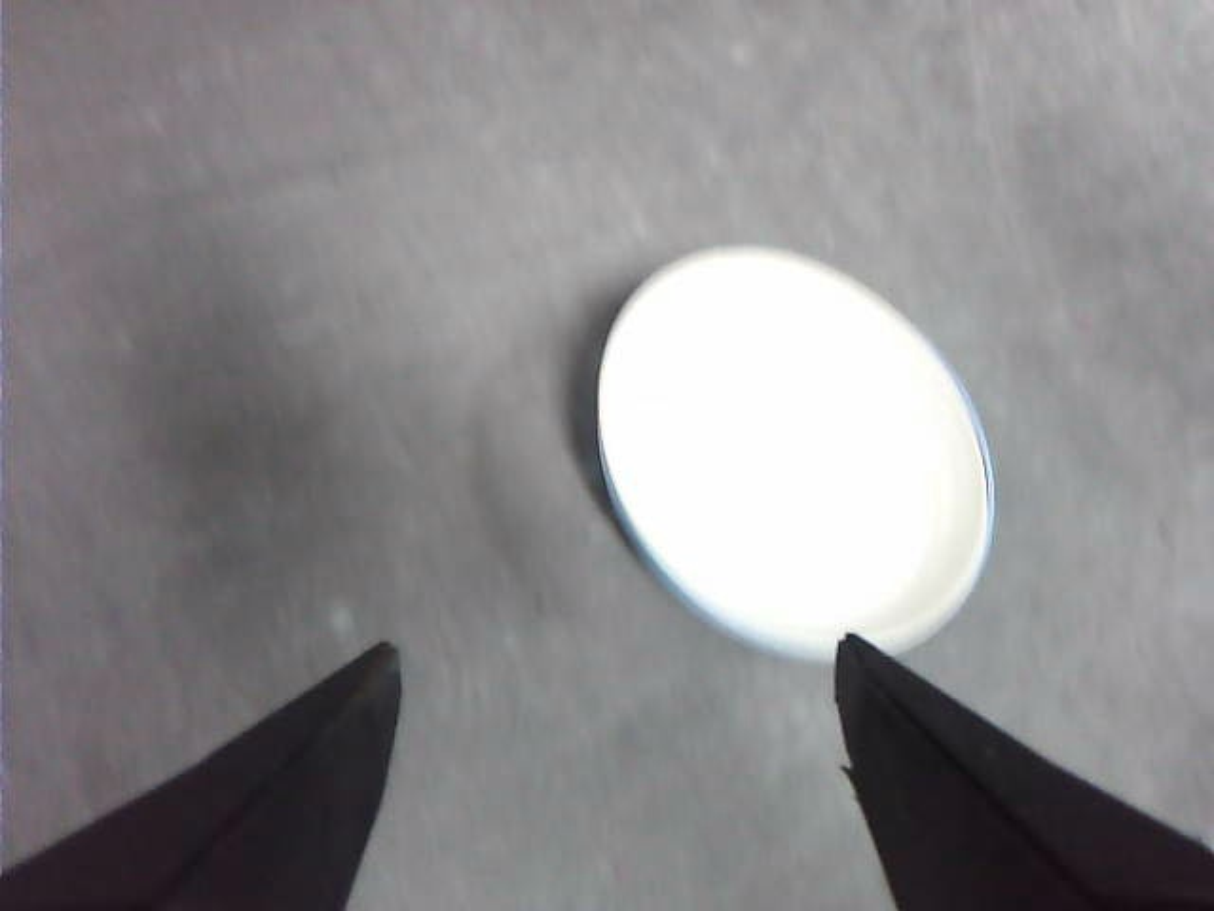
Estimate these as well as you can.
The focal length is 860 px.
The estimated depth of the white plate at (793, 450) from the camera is 43.2 centimetres.
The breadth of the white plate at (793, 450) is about 21.1 centimetres.
